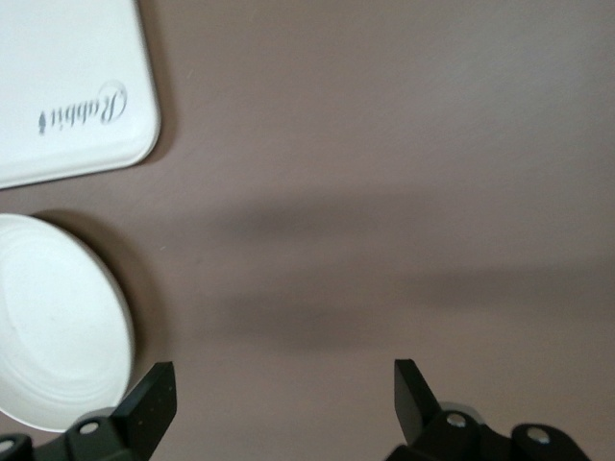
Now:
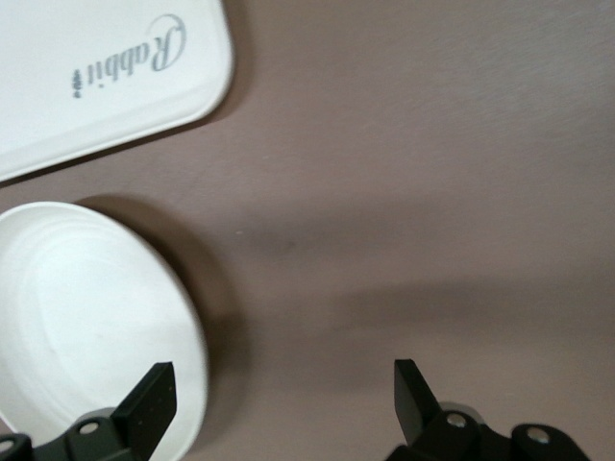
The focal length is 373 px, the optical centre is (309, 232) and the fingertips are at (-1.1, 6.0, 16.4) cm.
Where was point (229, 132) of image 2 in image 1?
[157, 173]
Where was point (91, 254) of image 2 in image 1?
[47, 254]
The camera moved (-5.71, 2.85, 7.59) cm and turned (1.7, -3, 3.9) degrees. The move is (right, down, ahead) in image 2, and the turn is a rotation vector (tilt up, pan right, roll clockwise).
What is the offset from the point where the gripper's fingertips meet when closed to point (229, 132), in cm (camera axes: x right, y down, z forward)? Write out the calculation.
Same point in image 1: (157, 173)
Lens distortion: small
Corrected for the turn = (157, 173) rotated by (-1.7, 3, -3.9) degrees = (177, 195)
Disparity in y = 195 - 132 = 63 px
Pixels from centre = 195 - 232 = -37 px
Depth = (focal length × move down - pixels from centre × move ahead) / disparity = (373 × 2.85 - (-37) × 7.59) / 63 = (1063.05 - (-280.83)) / 63 = 1343.88 / 63 = 21.3 cm
Right of the camera = (x - centre x) × depth / focal length = (229 - 309) × 21.3 / 373 = -4.6 cm
Down from the camera = (y - centre y) × depth / focal length = (132 - 232) × 21.3 / 373 = -5.7 cm
From the fingertips = (right, down, depth) - fingertips = (-4.6, -5.7, 21.3) - (-1.1, 6.0, 16.4) = (-3.5, -11.7, 4.9) cm
Between the fingers? no
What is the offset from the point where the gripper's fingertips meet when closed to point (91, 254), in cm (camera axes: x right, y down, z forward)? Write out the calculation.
Same point in image 1: (47, 254)
Lens distortion: small
Corrected for the turn = (47, 254) rotated by (-1.7, 3, -3.9) degrees = (77, 281)
Disparity in y = 281 - 254 = 27 px
Pixels from centre = 281 - 232 = 49 px
Depth = (focal length × move down - pixels from centre × move ahead) / disparity = (373 × 2.85 - 49 × 7.59) / 27 = (1063.05 - 371.91) / 27 = 691.14 / 27 = 25.6 cm
Right of the camera ≈ -15.2 cm
Down from the camera ≈ 1.5 cm
From the fingertips = (right, down, depth) - fingertips = (-15.2, 1.5, 25.6) - (-1.1, 6.0, 16.4) = (-14.1, -4.5, 9.2) cm
Between the fingers? no
